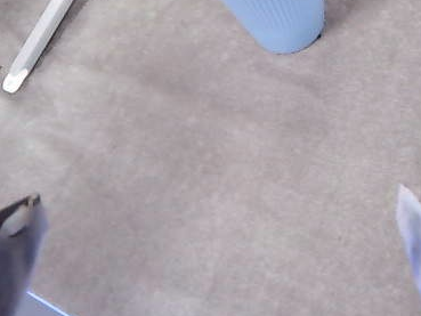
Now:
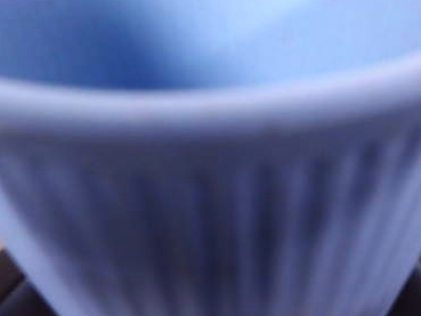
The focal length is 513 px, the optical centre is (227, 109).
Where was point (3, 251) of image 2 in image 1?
on the gripper
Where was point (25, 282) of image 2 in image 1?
on the gripper
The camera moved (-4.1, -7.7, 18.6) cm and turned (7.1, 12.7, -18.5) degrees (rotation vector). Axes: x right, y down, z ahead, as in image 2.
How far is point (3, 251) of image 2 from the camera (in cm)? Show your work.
Match in image 1: it moves with the camera, so can't triangulate
Depth ≈ 10.1 cm
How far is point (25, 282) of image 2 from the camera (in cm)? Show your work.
Match in image 1: it moves with the camera, so can't triangulate
Depth ≈ 9.8 cm
